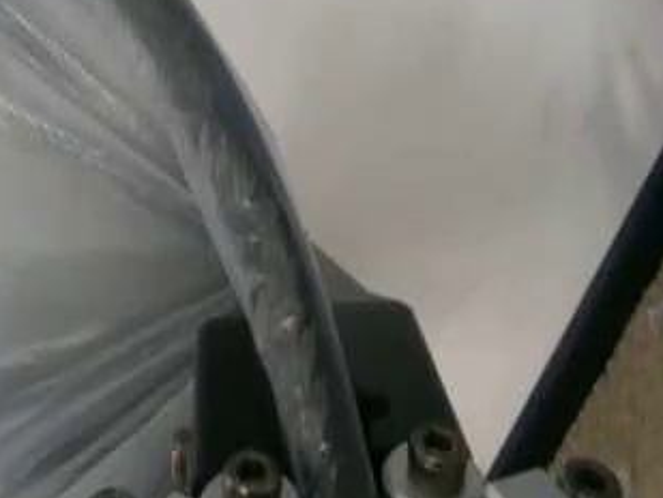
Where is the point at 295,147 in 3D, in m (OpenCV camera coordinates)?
(-0.024, -0.047, 0.437)

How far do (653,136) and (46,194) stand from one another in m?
0.498

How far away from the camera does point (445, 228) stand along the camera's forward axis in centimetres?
50.4

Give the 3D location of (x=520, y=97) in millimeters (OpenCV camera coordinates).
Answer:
(123, -75, 496)

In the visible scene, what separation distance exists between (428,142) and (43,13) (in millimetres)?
360

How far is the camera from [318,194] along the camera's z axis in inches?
17.90

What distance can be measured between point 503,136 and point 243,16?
197mm

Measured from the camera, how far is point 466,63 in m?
0.470

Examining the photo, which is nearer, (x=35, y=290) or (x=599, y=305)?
(x=35, y=290)

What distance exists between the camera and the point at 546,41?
490mm

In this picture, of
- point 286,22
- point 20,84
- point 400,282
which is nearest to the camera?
point 20,84

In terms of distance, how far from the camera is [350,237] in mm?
474

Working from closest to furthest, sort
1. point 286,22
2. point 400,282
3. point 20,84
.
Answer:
point 20,84, point 286,22, point 400,282

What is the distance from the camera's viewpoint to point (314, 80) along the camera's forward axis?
0.430 metres

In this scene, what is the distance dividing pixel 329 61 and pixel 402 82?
0.052 meters

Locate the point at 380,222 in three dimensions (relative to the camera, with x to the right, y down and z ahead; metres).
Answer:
(0.031, -0.013, 0.480)

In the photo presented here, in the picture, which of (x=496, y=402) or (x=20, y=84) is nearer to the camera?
(x=20, y=84)

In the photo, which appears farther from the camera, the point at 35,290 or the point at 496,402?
the point at 496,402

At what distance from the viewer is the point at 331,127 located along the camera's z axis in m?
0.444

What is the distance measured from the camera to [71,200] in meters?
0.159

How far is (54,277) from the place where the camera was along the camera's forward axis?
0.533 ft

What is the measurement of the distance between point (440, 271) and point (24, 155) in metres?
0.389

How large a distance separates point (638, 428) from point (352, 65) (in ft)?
1.042
